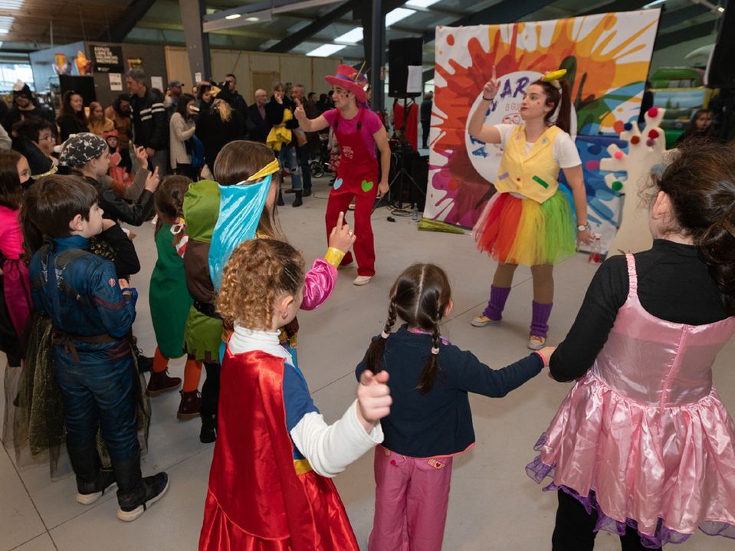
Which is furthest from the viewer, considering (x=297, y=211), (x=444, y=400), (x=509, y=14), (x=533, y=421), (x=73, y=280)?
(x=509, y=14)

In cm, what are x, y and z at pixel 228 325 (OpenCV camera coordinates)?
(-48, 17, 176)

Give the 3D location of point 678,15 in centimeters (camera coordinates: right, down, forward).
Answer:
(881, -735, 1421)

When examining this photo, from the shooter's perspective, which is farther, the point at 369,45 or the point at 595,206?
the point at 369,45

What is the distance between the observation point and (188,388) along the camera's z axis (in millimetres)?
2610

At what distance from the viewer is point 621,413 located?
1.32m

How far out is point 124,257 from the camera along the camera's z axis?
7.37ft

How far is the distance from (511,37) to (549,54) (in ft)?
1.51

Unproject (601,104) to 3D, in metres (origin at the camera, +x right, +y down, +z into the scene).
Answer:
(2.22, -1.62, 4.77)

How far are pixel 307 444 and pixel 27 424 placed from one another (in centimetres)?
170

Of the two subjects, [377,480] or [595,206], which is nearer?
[377,480]

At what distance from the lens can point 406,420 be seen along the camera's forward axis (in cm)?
143

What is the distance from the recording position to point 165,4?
46.8 ft

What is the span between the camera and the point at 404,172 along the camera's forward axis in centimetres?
702

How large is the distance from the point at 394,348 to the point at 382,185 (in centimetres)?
318

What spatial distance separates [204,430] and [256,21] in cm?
923

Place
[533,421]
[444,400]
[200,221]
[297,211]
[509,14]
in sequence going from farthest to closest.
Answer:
[509,14] → [297,211] → [533,421] → [200,221] → [444,400]

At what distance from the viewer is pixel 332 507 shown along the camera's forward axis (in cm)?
127

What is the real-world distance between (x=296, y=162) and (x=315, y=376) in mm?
5347

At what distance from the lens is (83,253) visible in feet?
5.70

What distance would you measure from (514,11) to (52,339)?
48.6 feet

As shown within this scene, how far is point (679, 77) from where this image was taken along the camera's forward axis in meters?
8.87

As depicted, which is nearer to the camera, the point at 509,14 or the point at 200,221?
the point at 200,221
